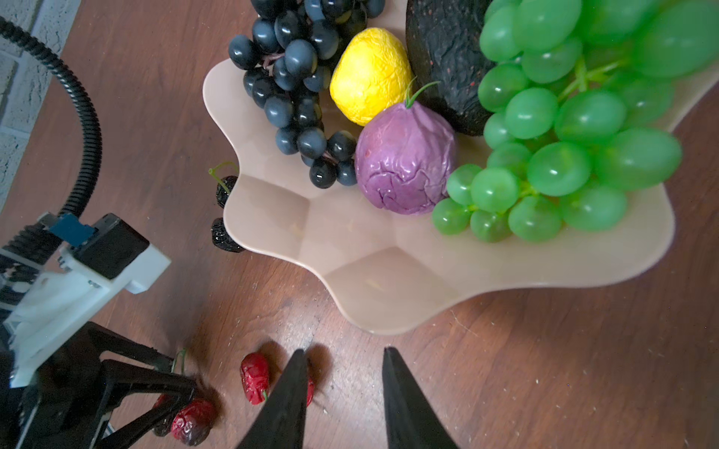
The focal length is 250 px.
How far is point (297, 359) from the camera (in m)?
0.086
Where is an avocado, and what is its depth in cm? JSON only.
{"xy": [445, 24], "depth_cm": 12.6}
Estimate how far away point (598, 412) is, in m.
0.133
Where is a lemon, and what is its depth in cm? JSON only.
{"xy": [370, 83], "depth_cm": 14.8}
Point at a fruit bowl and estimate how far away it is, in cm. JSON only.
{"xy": [395, 272], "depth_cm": 13.4}
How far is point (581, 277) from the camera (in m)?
0.091
